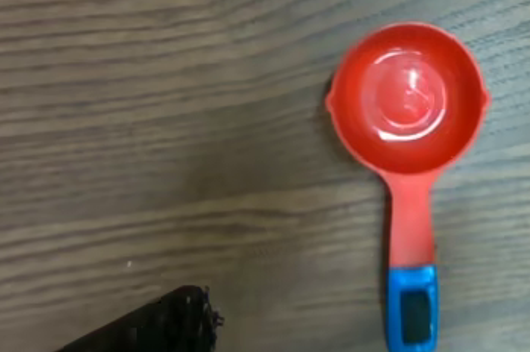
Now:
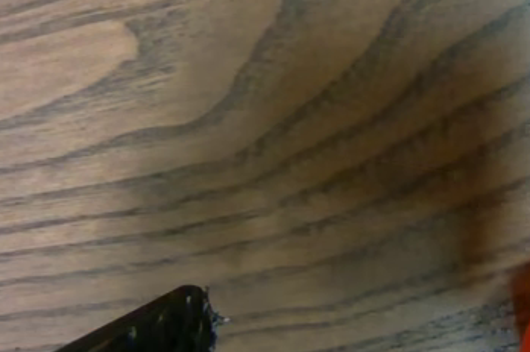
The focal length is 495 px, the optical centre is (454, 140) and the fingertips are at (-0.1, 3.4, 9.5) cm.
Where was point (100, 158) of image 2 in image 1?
[130, 0]
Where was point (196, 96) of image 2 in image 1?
out of view
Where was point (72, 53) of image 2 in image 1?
out of view
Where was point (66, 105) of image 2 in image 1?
out of view
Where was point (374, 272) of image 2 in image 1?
[274, 63]
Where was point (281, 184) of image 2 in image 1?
[231, 18]
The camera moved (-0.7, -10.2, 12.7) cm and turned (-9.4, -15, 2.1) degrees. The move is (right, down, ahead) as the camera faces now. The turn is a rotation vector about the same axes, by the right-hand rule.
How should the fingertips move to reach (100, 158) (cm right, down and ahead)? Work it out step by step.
Same point in image 1: (130, 0)
Lens distortion: small
Without the rotation = (130, 0) rotated by (9.4, 15, -2.1) degrees = (273, -60)
Shift in y = -60 − 158 = -218 px
Pixels from centre = -60 − 140 = -200 px
Depth = (focal length × move down − pixels from centre × move ahead) / shift = (495 × (-10.2) − (-200) × 12.7) / (-218) = (-5049 − (-2540)) / (-218) = -2509 / (-218) = 11.5 cm
Right of the camera = (x − centre x) × depth / focal length = (100 − 454) × 11.5 / 495 = -8.2 cm
Down from the camera = (y − centre y) × depth / focal length = (158 − 140) × 11.5 / 495 = 0.4 cm
From the fingertips = (right, down, depth) − fingertips = (-8.2, 0.4, 11.5) − (-0.1, 3.4, 9.5) = (-8.1, -3.0, 2.0) cm
Between the fingers? no
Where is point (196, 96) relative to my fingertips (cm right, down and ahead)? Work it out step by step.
Same point in image 1: out of view, so can't triangulate
Depth ≈ 10.8 cm
Right of the camera = (x − centre x) × depth / focal length = (196 − 454) × 10.8 / 495 = -5.6 cm
Down from the camera = (y − centre y) × depth / focal length = (96 − 140) × 10.8 / 495 = -1.0 cm
From the fingertips = (right, down, depth) − fingertips = (-5.6, -1.0, 10.8) − (-0.1, 3.4, 9.5) = (-5.5, -4.4, 1.3) cm
Between the fingers? no
